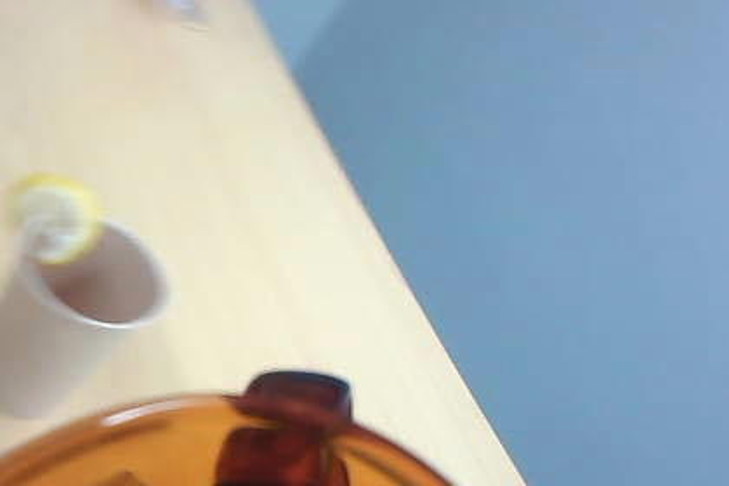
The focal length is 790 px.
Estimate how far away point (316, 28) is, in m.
2.51
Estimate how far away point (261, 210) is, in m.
0.70
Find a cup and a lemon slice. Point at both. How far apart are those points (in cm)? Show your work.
Cup: at (59, 318), depth ≈ 34.9 cm
Lemon slice: at (56, 209), depth ≈ 37.9 cm
Difference across the image ≈ 5.3 cm
Depth difference = 37.9 − 34.9 = 3.0 cm
Distance = √(difference across the image² + depth difference²) = √(5.3² + 3.0²) = 6.1 cm
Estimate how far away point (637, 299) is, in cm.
167.3
